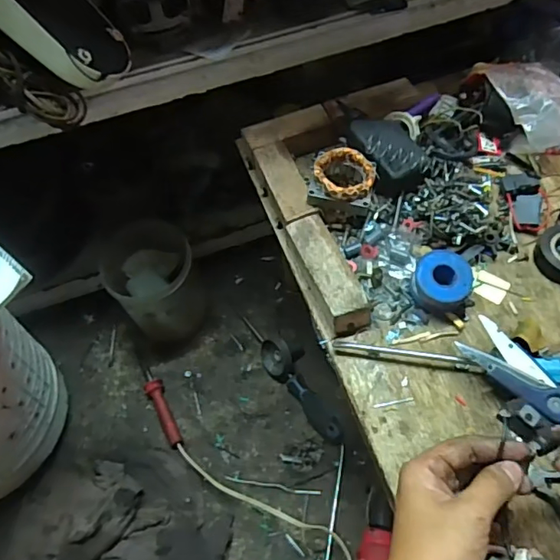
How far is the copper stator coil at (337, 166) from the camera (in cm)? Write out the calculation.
Opposite edges: (313, 174), (377, 174)
Real size across the line of sight ~ 6.9 cm
Apparent size = 377 - 313 = 64 px
Focal length ~ 510 px
Depth = focal length * real size / apparent size = 510 * 6.9 / 64 = 55.0 cm
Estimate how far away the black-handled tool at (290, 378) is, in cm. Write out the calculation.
Opposite edges: (244, 317), (343, 436)
Real size across the line of sight ~ 24.5 cm
Apparent size = sqrt((343 - 244)**2 + (436 - 317)**2) = 155 px
Depth = focal length * real size / apparent size = 510 * 24.5 / 155 = 80.6 cm
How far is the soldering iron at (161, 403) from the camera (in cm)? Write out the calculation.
Opposite edges: (142, 357), (176, 449)
Real size across the line of sight ~ 15.8 cm
Apparent size = sqrt((176 - 142)**2 + (449 - 357)**2) = 98 px
Depth = focal length * real size / apparent size = 510 * 15.8 / 98 = 82.2 cm
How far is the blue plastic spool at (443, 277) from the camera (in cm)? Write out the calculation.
Opposite edges: (442, 249), (442, 312)
Real size across the line of sight ~ 6.3 cm
Apparent size = 312 - 249 = 63 px
Depth = focal length * real size / apparent size = 510 * 6.3 / 63 = 51.0 cm
